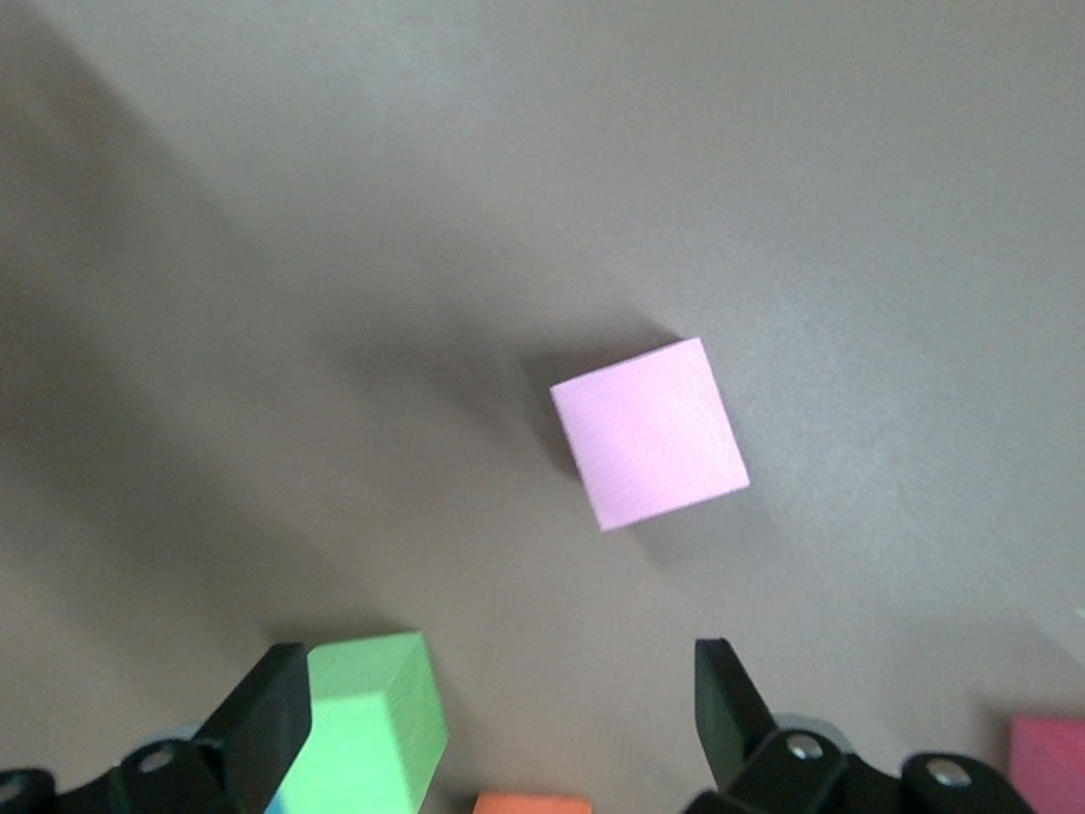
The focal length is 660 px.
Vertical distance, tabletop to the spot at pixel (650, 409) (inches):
2.6
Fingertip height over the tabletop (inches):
6.0
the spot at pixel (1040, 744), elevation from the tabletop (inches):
0.8
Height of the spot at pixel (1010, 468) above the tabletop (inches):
0.0
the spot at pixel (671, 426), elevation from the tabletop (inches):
2.6
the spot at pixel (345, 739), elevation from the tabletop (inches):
2.3
